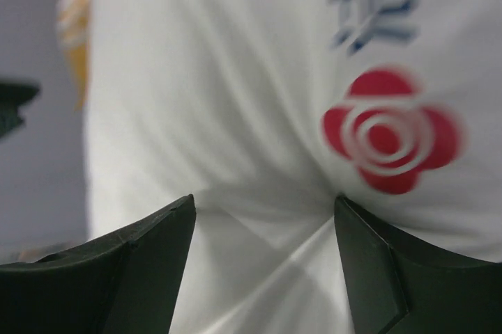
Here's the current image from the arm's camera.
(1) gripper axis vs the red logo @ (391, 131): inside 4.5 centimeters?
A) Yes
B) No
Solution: B) No
